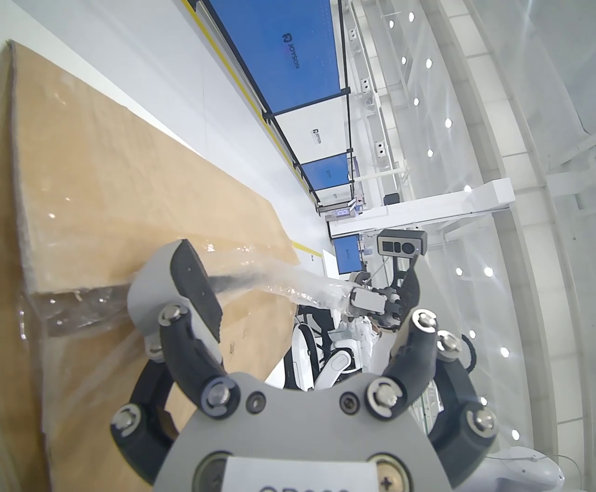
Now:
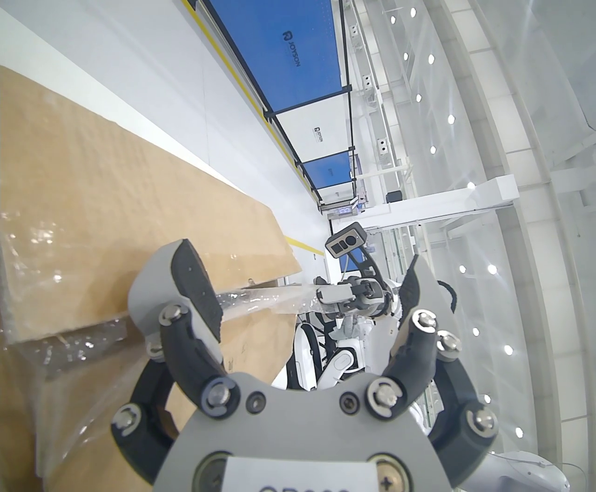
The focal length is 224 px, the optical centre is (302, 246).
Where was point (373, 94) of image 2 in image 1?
[371, 98]
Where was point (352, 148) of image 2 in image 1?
[350, 150]
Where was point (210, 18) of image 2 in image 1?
[210, 19]
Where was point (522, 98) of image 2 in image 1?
[518, 102]
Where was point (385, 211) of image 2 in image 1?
[382, 213]
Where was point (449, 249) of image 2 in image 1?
[445, 252]
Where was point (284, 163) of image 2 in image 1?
[282, 165]
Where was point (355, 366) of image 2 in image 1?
[353, 367]
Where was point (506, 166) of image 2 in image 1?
[502, 169]
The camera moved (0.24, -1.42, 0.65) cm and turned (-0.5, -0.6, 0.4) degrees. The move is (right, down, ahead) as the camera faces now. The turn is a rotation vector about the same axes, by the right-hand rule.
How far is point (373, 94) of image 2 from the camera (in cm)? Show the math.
In image 1: (371, 98)
Lens distortion: small
With the camera's turn undone = (371, 98) rotated by (0.5, 0.6, -0.4) degrees = (373, 94)
Disparity in x = 373 - 373 = 0 px, too small to triangulate
Estimated depth ≈ 566.2 cm
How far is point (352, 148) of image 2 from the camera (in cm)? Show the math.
In image 1: (350, 150)
Lens distortion: small
With the camera's turn undone = (350, 150) rotated by (0.5, 0.6, -0.4) degrees = (352, 147)
Disparity in y = 147 - 148 = -1 px, too small to triangulate
Estimated depth ≈ 384.6 cm
